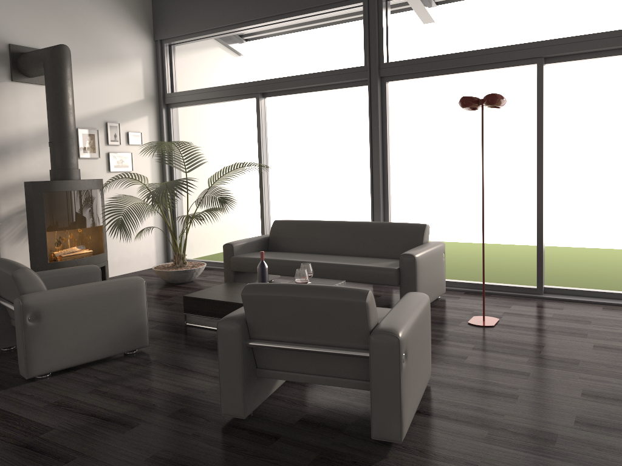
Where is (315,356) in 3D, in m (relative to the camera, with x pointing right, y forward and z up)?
(0.02, 2.63, -0.71)

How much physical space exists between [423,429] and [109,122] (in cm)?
553

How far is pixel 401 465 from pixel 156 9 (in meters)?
6.69

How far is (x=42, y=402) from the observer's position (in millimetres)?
3050

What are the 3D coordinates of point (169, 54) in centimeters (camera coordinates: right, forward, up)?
(-195, 740, 216)

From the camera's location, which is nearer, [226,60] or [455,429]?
[455,429]

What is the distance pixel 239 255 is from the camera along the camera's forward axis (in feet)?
18.1

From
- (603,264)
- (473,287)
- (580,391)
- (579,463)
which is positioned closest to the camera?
(579,463)

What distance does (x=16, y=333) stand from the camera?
11.0 feet

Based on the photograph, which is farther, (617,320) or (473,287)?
(473,287)

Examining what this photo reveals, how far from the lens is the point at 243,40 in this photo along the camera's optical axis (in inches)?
347

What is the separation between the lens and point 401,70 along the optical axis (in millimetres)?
5551

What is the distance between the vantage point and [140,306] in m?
3.81

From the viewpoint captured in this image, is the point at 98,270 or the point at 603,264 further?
the point at 603,264

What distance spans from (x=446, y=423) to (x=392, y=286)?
307cm

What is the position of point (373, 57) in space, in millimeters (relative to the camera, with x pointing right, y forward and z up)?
(664, 5683, 1630)

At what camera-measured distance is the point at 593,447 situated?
238cm

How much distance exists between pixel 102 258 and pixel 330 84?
3.16m

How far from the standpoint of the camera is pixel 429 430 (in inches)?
102

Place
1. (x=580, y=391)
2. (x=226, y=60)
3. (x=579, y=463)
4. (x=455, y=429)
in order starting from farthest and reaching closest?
(x=226, y=60)
(x=580, y=391)
(x=455, y=429)
(x=579, y=463)

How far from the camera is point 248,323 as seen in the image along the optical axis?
2698 millimetres

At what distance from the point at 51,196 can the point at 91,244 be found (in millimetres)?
867

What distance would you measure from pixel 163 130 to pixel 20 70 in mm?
2023
